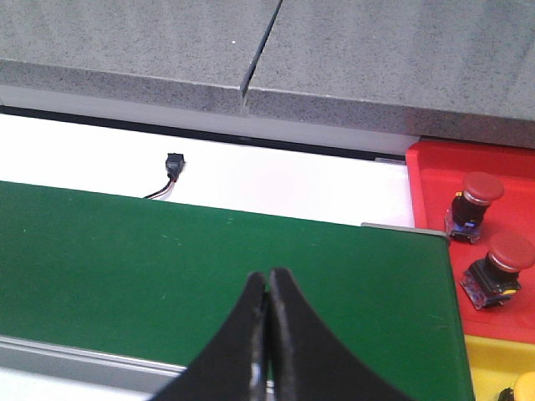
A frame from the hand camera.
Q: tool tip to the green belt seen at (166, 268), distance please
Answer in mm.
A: 246 millimetres.
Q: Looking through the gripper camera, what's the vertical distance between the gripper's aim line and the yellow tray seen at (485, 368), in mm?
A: Down 196 millimetres.
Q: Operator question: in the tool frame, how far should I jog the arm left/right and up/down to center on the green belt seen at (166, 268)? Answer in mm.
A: Left 87 millimetres, down 111 millimetres.
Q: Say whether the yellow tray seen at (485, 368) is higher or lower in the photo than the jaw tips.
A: Lower.
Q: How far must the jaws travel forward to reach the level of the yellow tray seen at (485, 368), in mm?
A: 184 millimetres.
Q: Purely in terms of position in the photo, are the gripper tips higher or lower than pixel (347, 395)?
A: Higher.
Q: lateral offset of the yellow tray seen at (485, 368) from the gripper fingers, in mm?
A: Right 185 millimetres.
